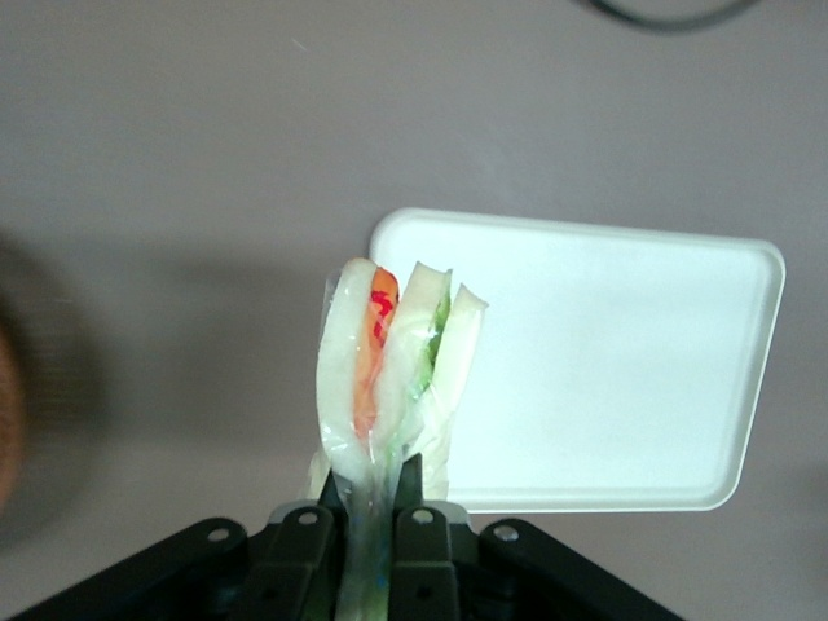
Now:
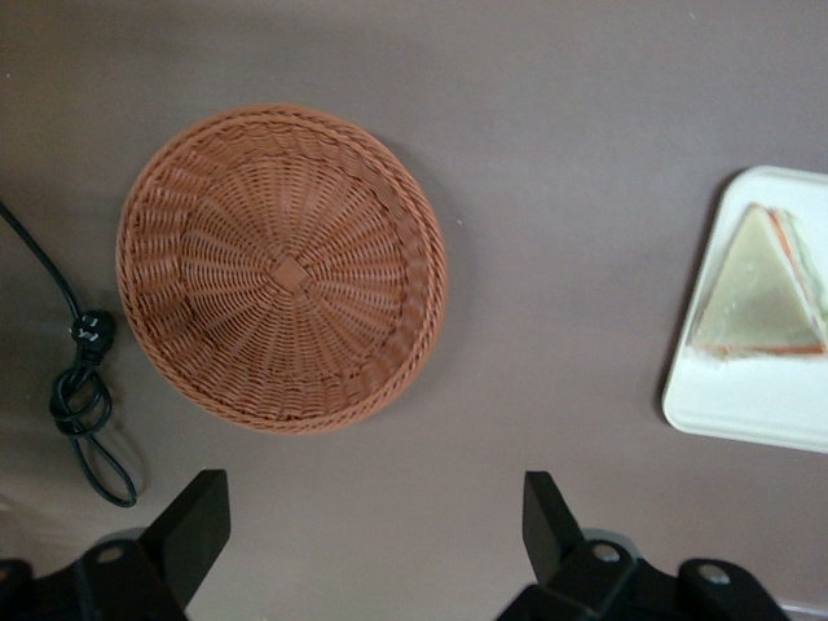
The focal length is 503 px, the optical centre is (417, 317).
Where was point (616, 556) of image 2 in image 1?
on the gripper
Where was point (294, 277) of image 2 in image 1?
out of view
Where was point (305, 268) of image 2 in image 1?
out of view
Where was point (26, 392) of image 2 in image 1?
out of view
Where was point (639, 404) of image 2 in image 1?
hidden
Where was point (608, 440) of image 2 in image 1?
hidden
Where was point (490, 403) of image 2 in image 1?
[156, 513]
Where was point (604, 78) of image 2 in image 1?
[211, 123]
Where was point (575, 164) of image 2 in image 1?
[197, 225]
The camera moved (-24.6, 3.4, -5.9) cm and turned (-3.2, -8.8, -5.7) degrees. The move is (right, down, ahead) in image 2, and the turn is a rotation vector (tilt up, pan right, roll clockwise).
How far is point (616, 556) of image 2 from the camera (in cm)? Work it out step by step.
Match in image 1: it moves with the camera, so can't triangulate
Depth ≈ 10.1 cm
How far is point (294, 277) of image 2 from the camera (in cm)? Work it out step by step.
Match in image 1: out of view, so can't triangulate
Depth ≈ 48.2 cm
